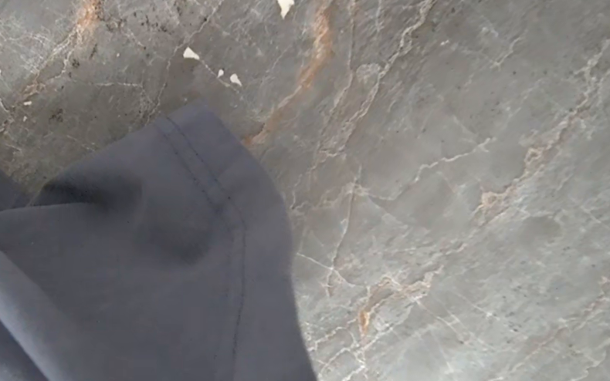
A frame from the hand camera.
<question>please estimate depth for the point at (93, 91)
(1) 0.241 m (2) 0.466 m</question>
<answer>1</answer>
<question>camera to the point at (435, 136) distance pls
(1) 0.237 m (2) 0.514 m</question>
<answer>1</answer>
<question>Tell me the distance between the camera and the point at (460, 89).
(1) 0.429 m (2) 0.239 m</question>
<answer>2</answer>
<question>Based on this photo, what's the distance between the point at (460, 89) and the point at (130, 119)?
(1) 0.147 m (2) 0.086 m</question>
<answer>1</answer>
